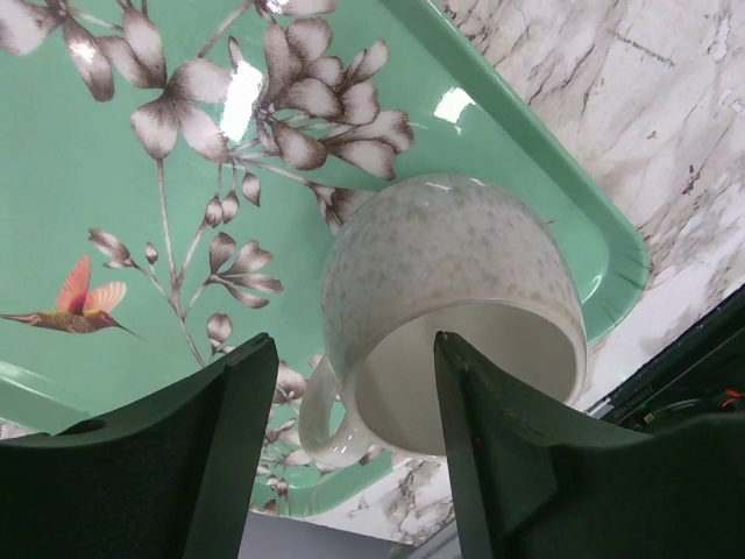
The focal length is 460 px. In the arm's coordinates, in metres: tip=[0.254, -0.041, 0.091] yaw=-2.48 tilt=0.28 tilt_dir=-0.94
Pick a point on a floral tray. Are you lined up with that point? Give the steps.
Floral tray: pixel (190, 151)
Where the gripper would land: (354, 342)
Gap right in the image ≈ -0.067 m
Gap up in the image ≈ 0.041 m
Image right, in the arm's axes = (cos(yaw), sin(yaw)) = (cos(-2.48), sin(-2.48)) = (-0.789, -0.614)
Image up, in the arm's axes = (-sin(yaw), cos(yaw)) = (0.614, -0.789)
Move = gap right * image right + gap up * image up = -0.067 * (-0.789, -0.614) + 0.041 * (0.614, -0.789) = (0.078, 0.009) m
Target = tip + move = (0.254, -0.041) + (0.078, 0.009) = (0.332, -0.032) m
Length of the move = sqrt(0.078^2 + 0.009^2) = 0.079 m
Lined up (within 0.02 m)? 0.079 >= 0.02, so no
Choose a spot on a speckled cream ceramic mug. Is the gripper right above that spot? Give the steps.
Speckled cream ceramic mug: pixel (444, 250)
Where the gripper would land: (354, 342)
Gap right in the image ≈ 0.027 m
Gap up in the image ≈ 0.032 m
Image right, in the arm's axes = (cos(yaw), sin(yaw)) = (cos(-2.48), sin(-2.48)) = (-0.789, -0.614)
Image up, in the arm's axes = (-sin(yaw), cos(yaw)) = (0.614, -0.789)
Move = gap right * image right + gap up * image up = 0.027 * (-0.789, -0.614) + 0.032 * (0.614, -0.789) = (-0.002, -0.042) m
Target = tip + move = (0.254, -0.041) + (-0.002, -0.042) = (0.252, -0.083) m
Length of the move = sqrt((-0.002)^2 + (-0.042)^2) = 0.042 m
Lined up (within 0.02 m)? 0.042 >= 0.02, so no
